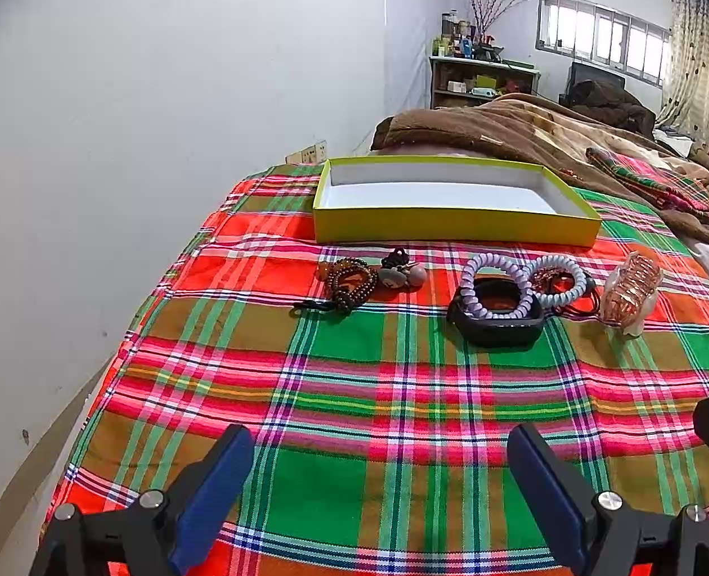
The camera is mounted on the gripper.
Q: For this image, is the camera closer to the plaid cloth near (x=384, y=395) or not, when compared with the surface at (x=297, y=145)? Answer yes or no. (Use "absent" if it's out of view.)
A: yes
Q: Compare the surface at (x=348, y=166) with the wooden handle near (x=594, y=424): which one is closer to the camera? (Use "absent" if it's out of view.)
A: absent
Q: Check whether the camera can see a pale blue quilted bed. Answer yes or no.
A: no
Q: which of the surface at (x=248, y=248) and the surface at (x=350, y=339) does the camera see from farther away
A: the surface at (x=248, y=248)
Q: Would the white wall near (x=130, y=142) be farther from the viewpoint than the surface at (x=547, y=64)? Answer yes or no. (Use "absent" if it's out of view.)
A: no
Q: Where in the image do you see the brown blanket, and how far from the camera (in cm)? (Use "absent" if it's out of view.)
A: (x=552, y=131), 78cm
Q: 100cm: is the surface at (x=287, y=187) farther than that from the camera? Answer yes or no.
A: no
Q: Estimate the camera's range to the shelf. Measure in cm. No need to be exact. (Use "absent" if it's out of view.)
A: 200cm
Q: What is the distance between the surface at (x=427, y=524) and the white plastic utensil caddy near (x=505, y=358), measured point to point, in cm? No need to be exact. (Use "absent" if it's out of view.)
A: absent
